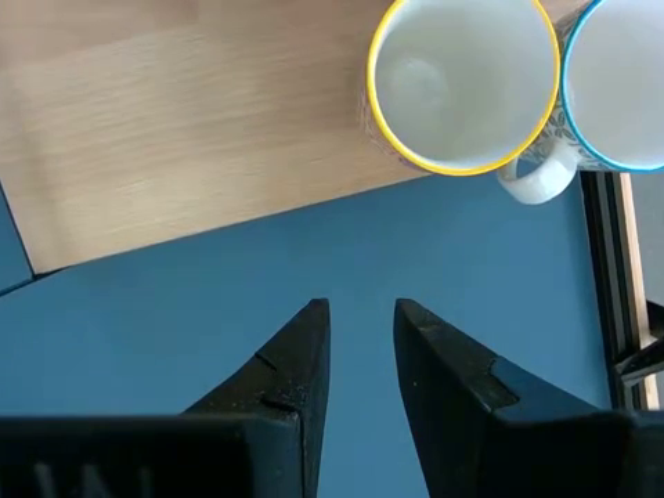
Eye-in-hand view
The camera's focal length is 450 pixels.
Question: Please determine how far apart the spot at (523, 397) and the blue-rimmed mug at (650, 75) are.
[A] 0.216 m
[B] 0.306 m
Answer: A

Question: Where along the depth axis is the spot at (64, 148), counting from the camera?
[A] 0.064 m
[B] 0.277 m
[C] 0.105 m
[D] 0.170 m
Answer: B

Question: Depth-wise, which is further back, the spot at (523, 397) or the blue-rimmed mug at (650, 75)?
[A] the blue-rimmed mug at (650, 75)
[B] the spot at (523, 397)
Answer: A

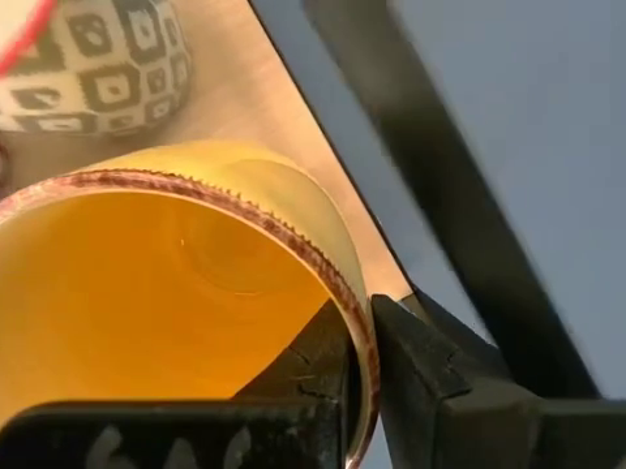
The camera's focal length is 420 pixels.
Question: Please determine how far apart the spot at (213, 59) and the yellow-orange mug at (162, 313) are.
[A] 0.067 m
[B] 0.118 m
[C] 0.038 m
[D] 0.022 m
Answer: B

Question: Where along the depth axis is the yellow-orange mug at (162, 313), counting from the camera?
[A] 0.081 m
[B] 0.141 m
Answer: B

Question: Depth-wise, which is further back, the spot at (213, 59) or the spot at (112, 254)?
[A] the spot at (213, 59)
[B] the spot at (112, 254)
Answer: A

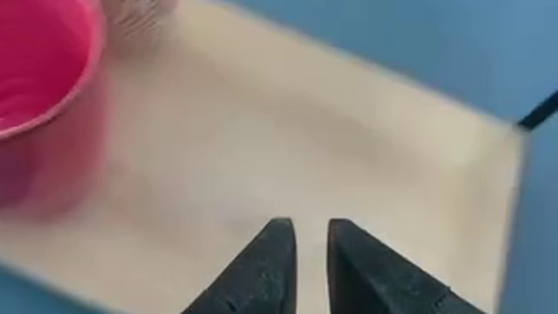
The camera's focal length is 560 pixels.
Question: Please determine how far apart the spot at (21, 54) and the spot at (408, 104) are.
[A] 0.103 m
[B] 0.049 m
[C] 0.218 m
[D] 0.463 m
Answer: C

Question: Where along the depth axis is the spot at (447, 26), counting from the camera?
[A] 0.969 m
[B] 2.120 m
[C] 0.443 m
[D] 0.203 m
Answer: C

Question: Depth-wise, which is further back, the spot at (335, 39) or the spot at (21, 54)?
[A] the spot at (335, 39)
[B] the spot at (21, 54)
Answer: A

